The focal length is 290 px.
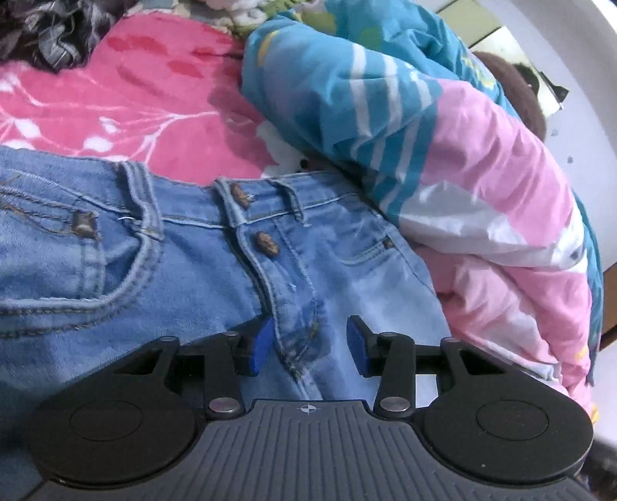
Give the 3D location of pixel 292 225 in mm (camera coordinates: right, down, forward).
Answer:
(-14, -22, 210)

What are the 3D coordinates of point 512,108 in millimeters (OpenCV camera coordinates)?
(387, -281, 405)

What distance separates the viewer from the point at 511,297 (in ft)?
0.984

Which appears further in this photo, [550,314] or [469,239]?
[550,314]

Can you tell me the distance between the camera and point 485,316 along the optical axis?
303mm

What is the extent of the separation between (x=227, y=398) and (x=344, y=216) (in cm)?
22.2

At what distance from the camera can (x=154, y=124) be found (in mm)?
167

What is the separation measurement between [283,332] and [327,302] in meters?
0.048

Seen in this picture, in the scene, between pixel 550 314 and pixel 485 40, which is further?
pixel 485 40

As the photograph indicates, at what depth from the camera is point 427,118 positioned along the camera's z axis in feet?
0.640

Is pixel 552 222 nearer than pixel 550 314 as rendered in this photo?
Yes

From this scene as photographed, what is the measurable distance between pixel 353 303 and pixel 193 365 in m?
0.144

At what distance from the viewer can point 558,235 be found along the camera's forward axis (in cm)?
24.8

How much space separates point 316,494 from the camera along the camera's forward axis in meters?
0.039

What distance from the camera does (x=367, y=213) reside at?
28.6 cm

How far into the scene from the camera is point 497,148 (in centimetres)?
21.8

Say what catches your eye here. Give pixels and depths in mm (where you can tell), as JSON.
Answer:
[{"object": "jeans", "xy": [162, 269]}, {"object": "heaped quilt", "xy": [482, 161], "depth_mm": 225}]

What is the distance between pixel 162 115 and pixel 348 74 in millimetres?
140
